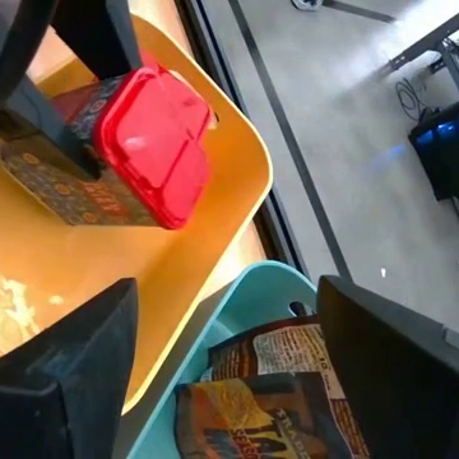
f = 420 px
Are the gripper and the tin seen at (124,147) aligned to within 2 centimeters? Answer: No
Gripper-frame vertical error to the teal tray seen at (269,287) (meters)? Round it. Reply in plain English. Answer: The up/down move of the end effector in its own frame that lines it up with the teal tray seen at (269,287) is 0.07 meters down.
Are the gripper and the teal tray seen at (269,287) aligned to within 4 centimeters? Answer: No
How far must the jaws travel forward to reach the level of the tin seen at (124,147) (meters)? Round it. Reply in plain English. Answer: The forward offset of the tin seen at (124,147) from the gripper's fingertips along the tool axis is 0.07 meters.
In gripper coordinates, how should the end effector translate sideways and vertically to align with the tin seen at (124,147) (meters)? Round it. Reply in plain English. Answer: The sideways and vertical offset from the gripper's axis to the tin seen at (124,147) is 0.04 meters left and 0.03 meters up.
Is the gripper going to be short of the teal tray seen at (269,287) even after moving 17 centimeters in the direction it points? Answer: No
